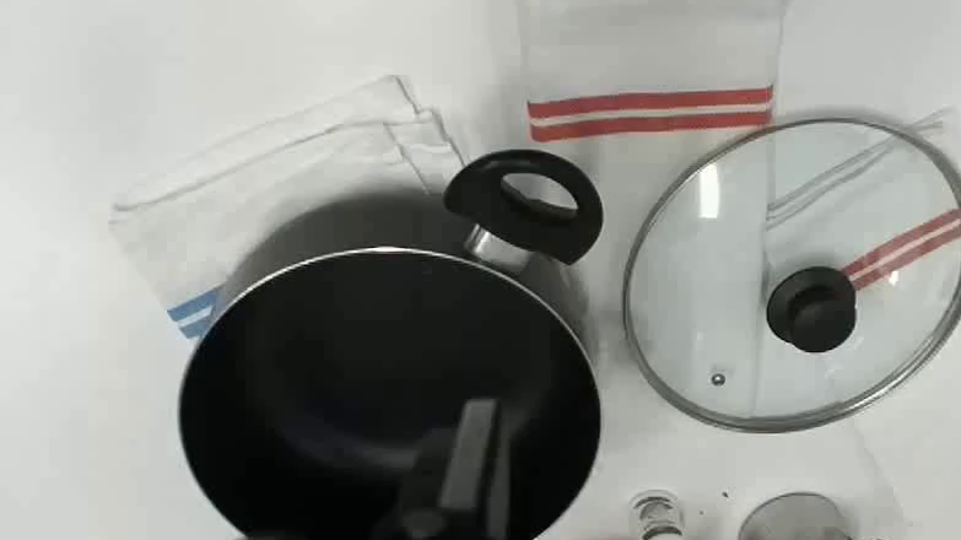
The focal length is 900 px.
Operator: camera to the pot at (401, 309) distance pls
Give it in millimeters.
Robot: 602
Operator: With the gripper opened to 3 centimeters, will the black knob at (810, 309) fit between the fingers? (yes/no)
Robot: No.
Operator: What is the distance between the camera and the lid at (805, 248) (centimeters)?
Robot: 61.9
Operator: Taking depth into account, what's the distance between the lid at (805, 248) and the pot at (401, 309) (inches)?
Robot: 10.9
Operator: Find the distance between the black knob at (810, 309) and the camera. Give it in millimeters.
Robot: 585
